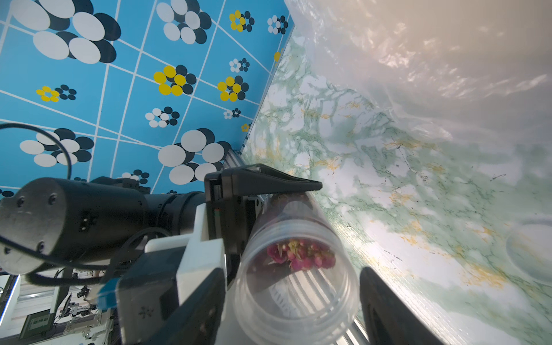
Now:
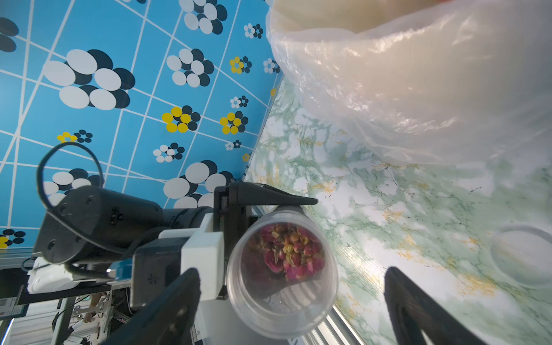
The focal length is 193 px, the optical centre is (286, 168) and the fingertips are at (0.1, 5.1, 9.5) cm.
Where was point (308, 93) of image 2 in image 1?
[324, 45]
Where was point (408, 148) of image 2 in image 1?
[453, 121]
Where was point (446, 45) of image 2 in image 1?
out of view
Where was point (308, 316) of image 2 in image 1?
[323, 326]
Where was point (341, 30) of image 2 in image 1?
out of view
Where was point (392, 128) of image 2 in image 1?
[437, 92]
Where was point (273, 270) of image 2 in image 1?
[277, 261]
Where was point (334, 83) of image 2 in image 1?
[364, 26]
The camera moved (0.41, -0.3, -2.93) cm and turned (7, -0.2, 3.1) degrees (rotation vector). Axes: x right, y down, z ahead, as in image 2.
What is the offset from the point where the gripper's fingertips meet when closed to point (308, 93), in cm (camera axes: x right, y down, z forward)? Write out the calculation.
Match in image 1: (324, 45)
Lens distortion: small, but non-square pixels can throw off triangulation
Depth by eye ~ 19.0 cm
Right of the camera ~ 2.1 cm
Down from the camera ~ -7.0 cm
From the fingertips = (right, down, depth) - fingertips = (2.1, -7.0, 19.0) - (0.1, 5.1, 9.5) = (2.0, -12.1, 9.5) cm
Would the fingertips close on that exact spot? no
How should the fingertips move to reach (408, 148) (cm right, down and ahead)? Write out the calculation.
Match in image 1: (453, 121)
Lens distortion: small
Corrected for the turn = (453, 121) rotated by (-7, 0.2, -3.1) degrees = (448, 137)
Disparity in x = 448 - 408 = 40 px
Pixels from centre = 448 - 286 = 162 px
Depth = (focal length * move right - pixels from centre * move ahead) / disparity = (193 * 0.41 - 162 * (-2.93)) / 40 = (79.13 - (-474.66)) / 40 = 553.79 / 40 = 13.8 cm
Right of the camera = (x - centre x) * depth / focal length = (408 - 286) * 13.8 / 193 = 8.7 cm
Down from the camera = (y - centre y) * depth / focal length = (148 - 168) * 13.8 / 193 = -1.4 cm
From the fingertips = (right, down, depth) - fingertips = (8.7, -1.4, 13.8) - (0.1, 5.1, 9.5) = (8.6, -6.5, 4.3) cm
Would the fingertips close on that exact spot? no
